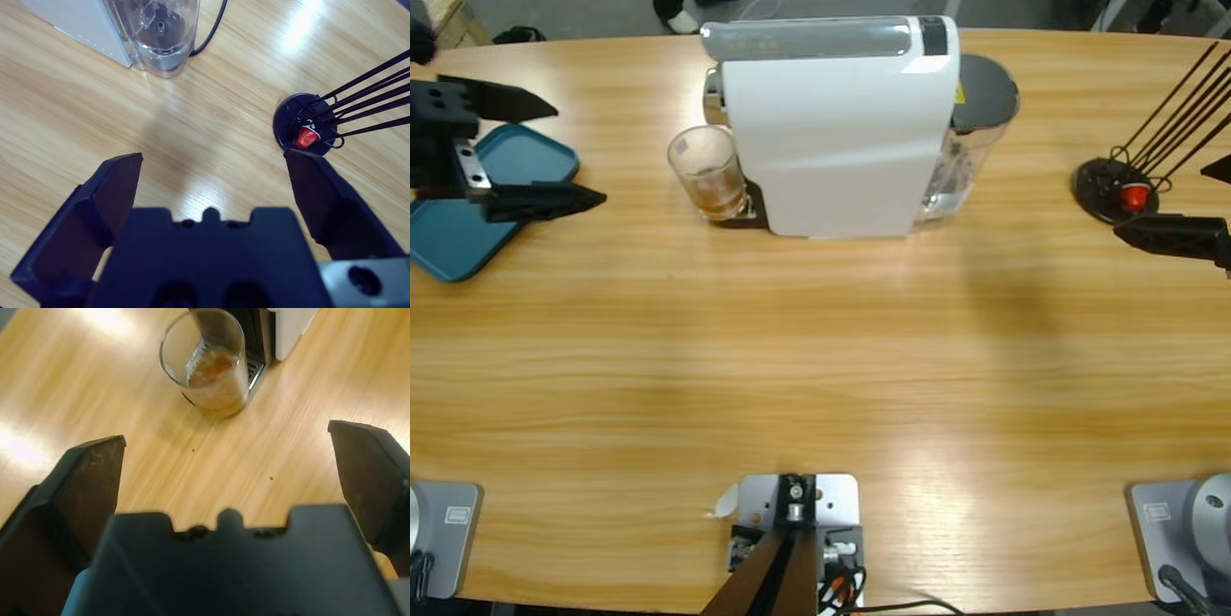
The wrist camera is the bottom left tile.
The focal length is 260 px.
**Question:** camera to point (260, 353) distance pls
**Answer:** The depth is 273 millimetres.

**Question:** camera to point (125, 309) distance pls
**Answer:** The depth is 382 millimetres.

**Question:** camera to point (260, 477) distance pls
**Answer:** The depth is 295 millimetres.

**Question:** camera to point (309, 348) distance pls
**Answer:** The depth is 306 millimetres.

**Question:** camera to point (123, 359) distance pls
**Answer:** The depth is 368 millimetres.

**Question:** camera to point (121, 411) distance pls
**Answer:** The depth is 354 millimetres.

